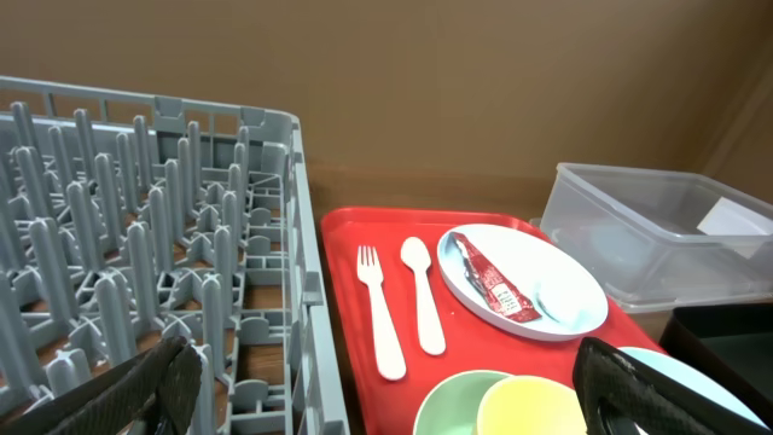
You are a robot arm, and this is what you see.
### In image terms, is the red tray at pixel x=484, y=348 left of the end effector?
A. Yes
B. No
B.

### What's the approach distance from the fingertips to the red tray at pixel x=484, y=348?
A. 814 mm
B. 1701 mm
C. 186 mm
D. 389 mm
C.

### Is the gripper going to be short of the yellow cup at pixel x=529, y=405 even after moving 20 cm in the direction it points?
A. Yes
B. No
B.

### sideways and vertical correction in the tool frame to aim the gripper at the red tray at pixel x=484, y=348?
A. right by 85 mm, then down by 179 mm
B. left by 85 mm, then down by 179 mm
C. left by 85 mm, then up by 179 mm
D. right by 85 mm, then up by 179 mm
A.

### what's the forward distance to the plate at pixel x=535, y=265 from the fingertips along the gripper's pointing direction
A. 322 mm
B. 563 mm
A.

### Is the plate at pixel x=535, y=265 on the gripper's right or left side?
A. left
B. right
B.

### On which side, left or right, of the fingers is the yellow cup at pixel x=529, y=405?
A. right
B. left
A.

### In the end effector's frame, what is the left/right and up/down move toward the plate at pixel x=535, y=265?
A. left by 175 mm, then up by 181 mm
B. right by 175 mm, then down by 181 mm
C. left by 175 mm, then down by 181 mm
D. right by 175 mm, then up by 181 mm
B.

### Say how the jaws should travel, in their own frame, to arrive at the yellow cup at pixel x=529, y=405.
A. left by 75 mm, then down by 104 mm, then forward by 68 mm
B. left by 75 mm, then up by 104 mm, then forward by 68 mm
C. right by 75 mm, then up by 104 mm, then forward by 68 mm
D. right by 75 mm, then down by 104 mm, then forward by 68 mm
D.

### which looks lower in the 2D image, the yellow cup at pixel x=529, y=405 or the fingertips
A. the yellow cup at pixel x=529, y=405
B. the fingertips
A.

